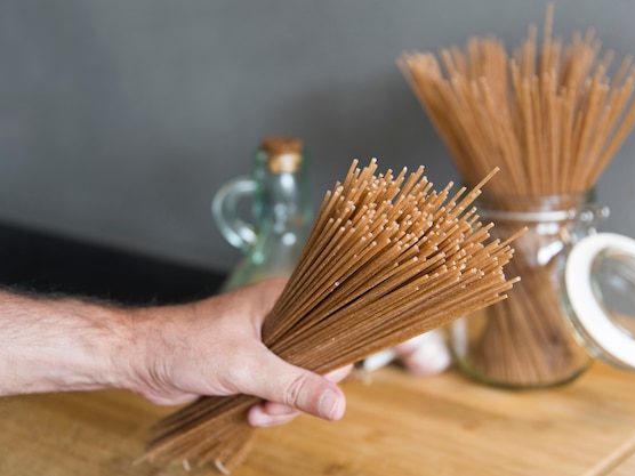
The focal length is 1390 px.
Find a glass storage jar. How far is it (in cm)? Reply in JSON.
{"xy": [573, 300], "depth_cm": 86.7}
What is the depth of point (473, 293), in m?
0.728
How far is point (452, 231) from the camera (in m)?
0.717
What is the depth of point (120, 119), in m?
1.348
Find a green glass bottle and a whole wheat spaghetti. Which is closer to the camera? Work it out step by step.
Green glass bottle: pixel (267, 212), depth ≈ 101.5 cm
Whole wheat spaghetti: pixel (535, 159), depth ≈ 88.8 cm
Compare the depths: 88.8 < 101.5
Closer: whole wheat spaghetti
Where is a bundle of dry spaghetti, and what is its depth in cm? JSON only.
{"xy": [356, 293], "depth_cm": 73.8}
